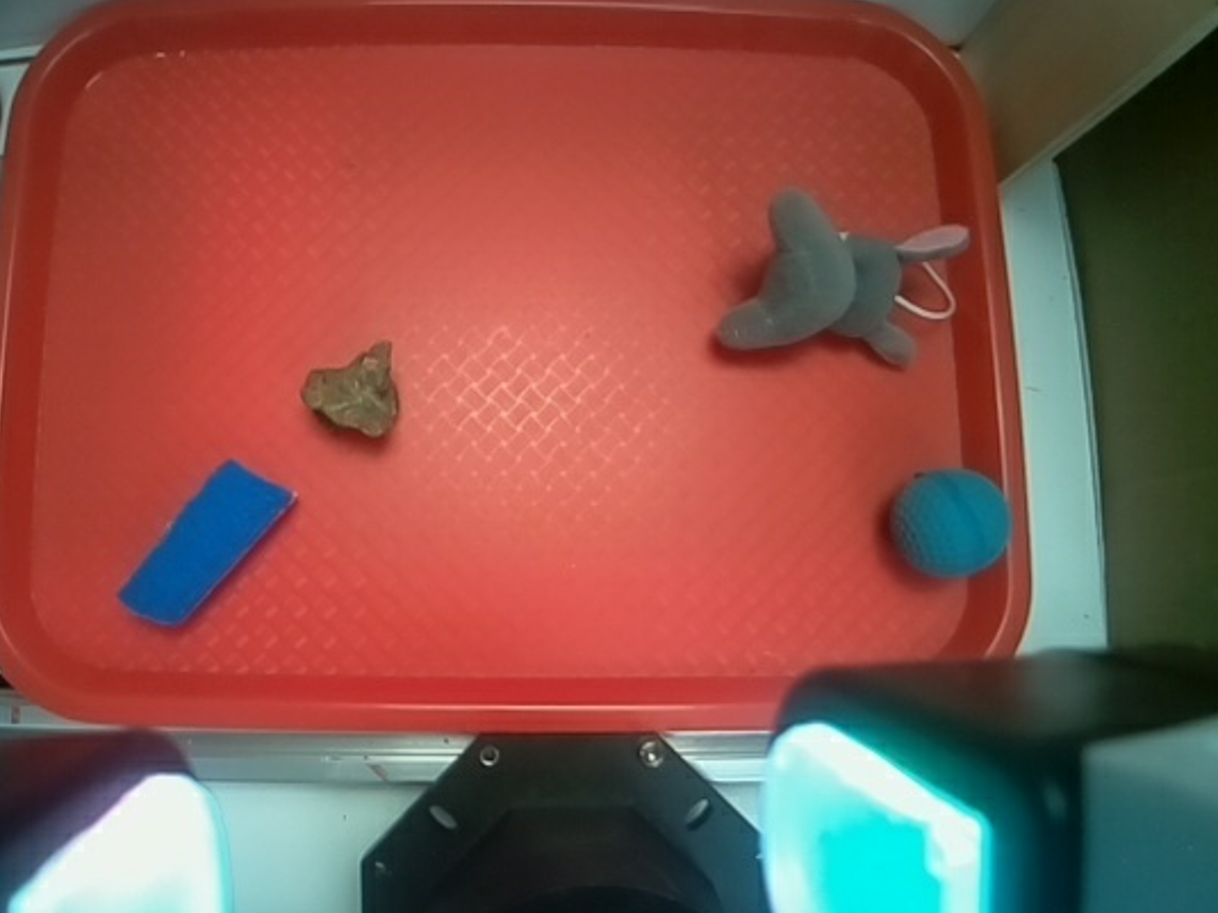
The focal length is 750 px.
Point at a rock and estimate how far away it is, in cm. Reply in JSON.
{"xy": [351, 388], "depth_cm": 27.2}
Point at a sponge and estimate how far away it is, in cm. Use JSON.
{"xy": [206, 545], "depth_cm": 28.2}
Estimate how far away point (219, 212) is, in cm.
30.7
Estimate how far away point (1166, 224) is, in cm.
26.2
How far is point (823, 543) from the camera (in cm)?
29.5
